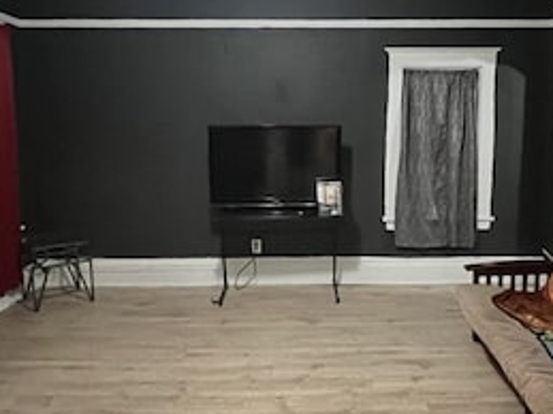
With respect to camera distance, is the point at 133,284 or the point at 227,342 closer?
the point at 227,342

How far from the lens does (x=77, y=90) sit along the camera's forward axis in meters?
4.85

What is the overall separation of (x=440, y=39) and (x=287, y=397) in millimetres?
3141

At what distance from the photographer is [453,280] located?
4.77 meters

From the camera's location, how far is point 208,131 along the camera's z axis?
4.68m

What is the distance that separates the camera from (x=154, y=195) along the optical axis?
4929 mm

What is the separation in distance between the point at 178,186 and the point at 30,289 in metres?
1.35

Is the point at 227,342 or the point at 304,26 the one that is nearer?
the point at 227,342

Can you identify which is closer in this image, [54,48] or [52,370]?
[52,370]

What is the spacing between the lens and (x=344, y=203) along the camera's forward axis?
15.8 feet

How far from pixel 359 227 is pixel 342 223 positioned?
0.53 feet

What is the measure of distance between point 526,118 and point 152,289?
3.42m

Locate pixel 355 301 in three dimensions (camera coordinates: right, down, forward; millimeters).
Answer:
(631, 732, 4389)

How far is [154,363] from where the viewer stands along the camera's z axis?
340 cm

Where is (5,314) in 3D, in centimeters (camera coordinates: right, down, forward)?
(-192, 78, 433)

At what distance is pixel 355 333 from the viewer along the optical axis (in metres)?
3.73

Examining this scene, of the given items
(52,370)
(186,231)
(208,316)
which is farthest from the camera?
(186,231)

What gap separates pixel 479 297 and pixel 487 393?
0.60 m

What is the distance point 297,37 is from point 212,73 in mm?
759

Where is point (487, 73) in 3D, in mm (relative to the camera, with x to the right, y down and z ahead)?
(1736, -1084, 4523)

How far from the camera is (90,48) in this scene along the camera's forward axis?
4.80 metres

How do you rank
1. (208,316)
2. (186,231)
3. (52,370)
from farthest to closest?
1. (186,231)
2. (208,316)
3. (52,370)

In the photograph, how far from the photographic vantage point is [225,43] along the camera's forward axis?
4731mm
